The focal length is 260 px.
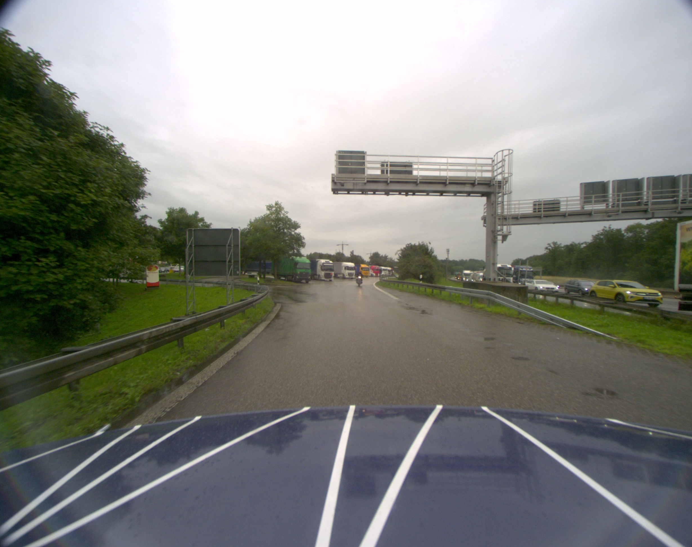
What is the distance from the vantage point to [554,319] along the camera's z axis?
8.15 m

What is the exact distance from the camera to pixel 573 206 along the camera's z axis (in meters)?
17.8

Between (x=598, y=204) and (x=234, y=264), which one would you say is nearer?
(x=234, y=264)

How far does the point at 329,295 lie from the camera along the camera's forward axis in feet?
61.7

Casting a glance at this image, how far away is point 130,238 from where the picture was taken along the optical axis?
7089 mm

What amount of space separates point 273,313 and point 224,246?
415 centimetres

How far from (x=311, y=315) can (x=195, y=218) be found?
143 ft

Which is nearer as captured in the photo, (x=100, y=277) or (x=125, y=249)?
(x=100, y=277)

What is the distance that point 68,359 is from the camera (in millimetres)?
5551

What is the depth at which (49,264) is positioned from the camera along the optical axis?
4.56m

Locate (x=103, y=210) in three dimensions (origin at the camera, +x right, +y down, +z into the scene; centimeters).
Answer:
(-444, -116, 488)

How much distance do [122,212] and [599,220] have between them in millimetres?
25665

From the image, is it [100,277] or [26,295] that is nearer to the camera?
[26,295]

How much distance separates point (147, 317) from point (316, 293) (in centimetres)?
1216

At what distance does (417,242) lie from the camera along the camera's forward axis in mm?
36521

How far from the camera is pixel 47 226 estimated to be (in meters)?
4.31

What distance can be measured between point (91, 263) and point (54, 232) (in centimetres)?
76

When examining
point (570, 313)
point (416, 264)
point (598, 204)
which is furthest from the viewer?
point (416, 264)

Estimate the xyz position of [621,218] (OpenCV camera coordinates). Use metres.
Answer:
(19.00, -3.78, 17.18)

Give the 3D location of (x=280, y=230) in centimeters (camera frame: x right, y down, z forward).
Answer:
(-873, -575, 3528)

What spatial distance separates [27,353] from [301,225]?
32.2 m

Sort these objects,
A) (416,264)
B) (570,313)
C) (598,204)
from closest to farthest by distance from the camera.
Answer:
(570,313) → (598,204) → (416,264)

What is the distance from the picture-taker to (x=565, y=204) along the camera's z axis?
737 inches
